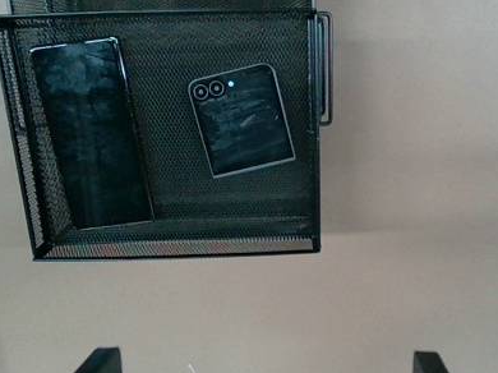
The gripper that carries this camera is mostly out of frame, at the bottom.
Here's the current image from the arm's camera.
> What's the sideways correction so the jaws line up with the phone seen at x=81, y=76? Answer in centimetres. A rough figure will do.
left 17 cm
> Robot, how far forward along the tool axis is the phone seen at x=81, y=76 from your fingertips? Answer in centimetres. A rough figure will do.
26 cm
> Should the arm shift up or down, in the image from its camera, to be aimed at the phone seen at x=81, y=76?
up
